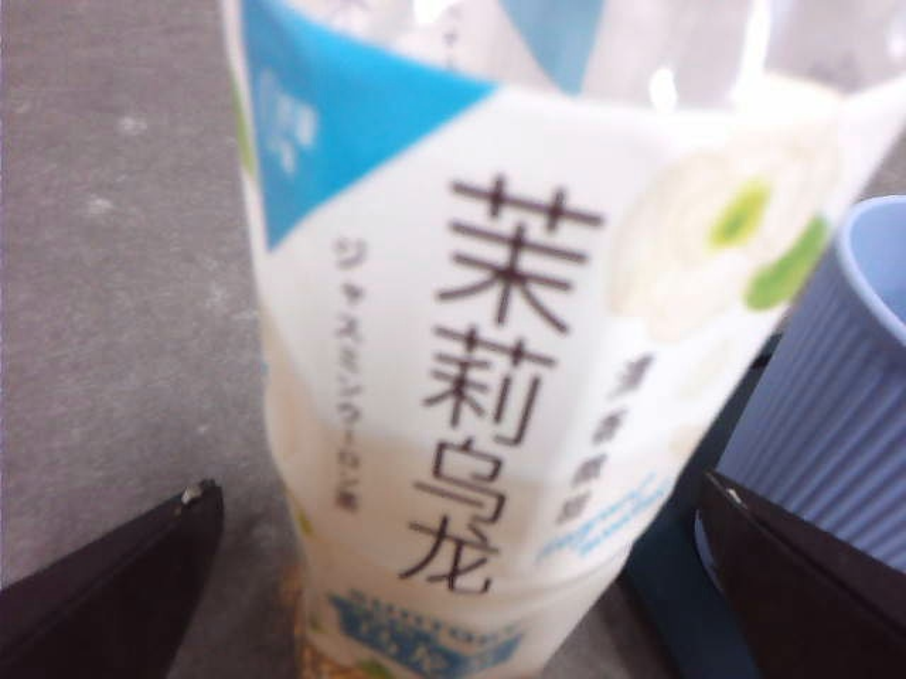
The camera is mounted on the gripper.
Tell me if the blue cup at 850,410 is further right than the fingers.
yep
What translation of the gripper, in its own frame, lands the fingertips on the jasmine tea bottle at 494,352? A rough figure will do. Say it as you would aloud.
right by two millimetres; up by forty-eight millimetres; back by forty-seven millimetres
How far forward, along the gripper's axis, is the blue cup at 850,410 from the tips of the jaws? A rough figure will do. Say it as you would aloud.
twenty millimetres
